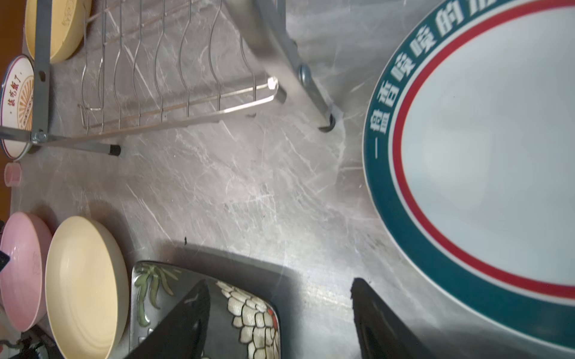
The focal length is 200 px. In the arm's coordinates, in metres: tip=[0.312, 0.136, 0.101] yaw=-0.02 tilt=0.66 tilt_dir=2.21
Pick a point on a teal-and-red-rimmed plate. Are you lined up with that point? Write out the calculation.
Teal-and-red-rimmed plate: pixel (485, 155)
Where the gripper would land if lowered straight down: (322, 239)
Offset right in the image ≈ 0.109 m
Offset up in the image ≈ 0.062 m
Image right, in the arm's axes = (cos(yaw), sin(yaw)) = (cos(-0.02), sin(-0.02)) = (1.000, -0.020)
Image up, in the arm's axes = (-sin(yaw), cos(yaw)) = (0.020, 1.000)
Move = offset right × image right + offset up × image up = 0.109 × (1.000, -0.020) + 0.062 × (0.020, 1.000) = (0.110, 0.060) m
New position = tip + move = (0.312, 0.136) + (0.110, 0.060) = (0.422, 0.196) m
Distance to move = √(0.110² + 0.060²) = 0.125 m
Lined up (within 0.02 m)? 0.125 ≥ 0.02, so no
